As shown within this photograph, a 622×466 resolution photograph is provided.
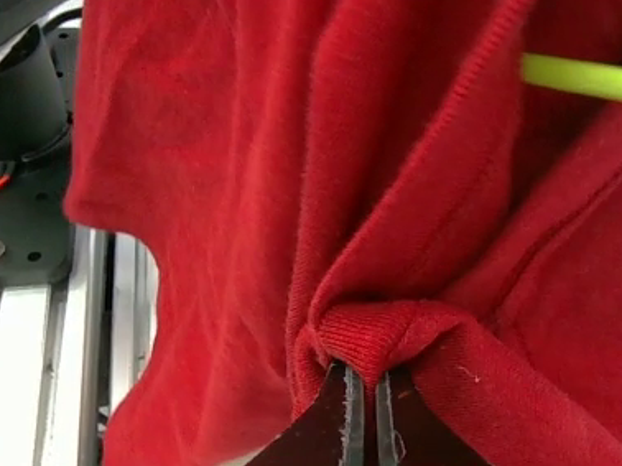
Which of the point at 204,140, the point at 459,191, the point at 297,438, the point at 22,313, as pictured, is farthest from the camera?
the point at 22,313

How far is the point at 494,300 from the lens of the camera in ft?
0.415

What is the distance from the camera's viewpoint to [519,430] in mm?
115

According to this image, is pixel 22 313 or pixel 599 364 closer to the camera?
pixel 599 364

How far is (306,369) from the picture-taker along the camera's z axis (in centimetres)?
13.1

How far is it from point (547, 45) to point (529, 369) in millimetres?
60

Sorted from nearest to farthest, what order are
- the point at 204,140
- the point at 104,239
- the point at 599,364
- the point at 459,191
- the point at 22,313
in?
the point at 459,191, the point at 599,364, the point at 204,140, the point at 22,313, the point at 104,239

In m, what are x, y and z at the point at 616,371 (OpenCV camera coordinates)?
(0.068, 0.031, 0.136)

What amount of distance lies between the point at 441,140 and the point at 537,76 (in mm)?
18

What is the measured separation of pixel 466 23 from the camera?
104mm

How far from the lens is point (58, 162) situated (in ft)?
1.204

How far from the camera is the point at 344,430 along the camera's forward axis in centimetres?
9.5

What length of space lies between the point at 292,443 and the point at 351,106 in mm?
56

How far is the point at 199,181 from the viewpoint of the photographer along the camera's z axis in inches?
6.87

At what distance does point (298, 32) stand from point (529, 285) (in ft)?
0.214

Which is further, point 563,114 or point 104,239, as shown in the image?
point 104,239

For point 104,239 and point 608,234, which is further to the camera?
point 104,239

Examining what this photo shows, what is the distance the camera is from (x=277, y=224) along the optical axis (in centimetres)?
13.4

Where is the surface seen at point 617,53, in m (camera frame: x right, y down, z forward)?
(0.050, -0.029, 0.102)

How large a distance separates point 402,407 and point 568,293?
0.048 meters

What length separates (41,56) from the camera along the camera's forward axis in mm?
338

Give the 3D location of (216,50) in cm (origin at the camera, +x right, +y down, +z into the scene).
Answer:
(-2.2, -4.2, 15.6)

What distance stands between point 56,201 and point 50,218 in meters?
0.011
